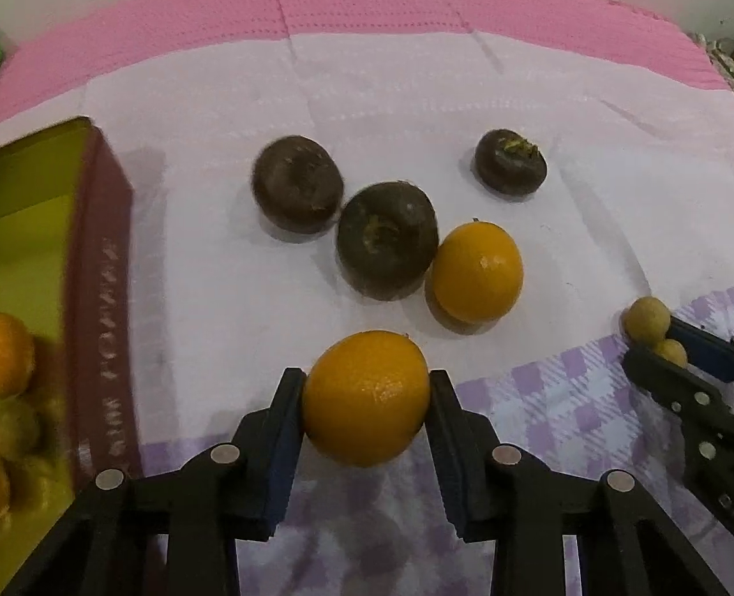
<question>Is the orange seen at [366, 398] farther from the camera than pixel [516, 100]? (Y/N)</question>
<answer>N.</answer>
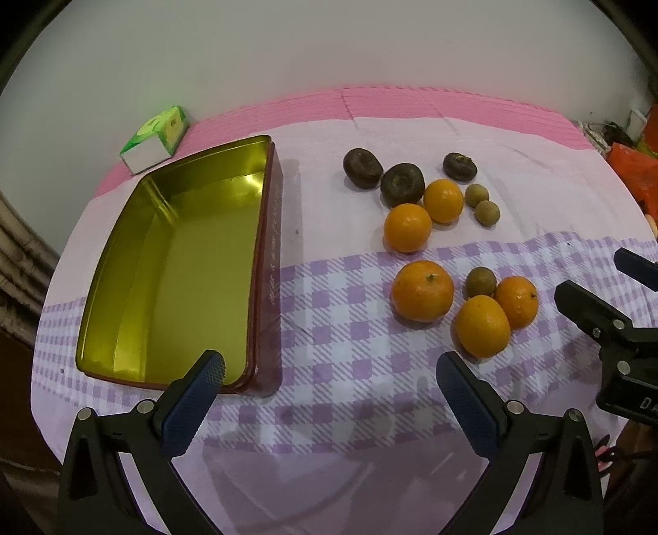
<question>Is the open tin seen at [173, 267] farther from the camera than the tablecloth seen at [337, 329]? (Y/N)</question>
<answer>Y.</answer>
